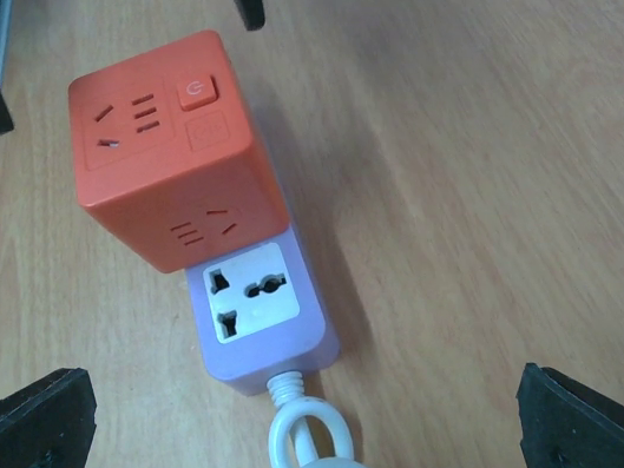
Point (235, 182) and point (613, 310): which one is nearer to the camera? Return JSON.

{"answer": "point (235, 182)"}

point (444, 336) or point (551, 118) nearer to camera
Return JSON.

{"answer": "point (444, 336)"}

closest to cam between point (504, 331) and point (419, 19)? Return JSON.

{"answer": "point (504, 331)"}

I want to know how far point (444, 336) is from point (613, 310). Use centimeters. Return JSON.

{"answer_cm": 6.5}

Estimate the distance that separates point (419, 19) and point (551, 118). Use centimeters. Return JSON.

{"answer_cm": 10.1}

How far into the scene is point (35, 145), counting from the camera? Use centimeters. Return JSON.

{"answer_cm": 29.2}

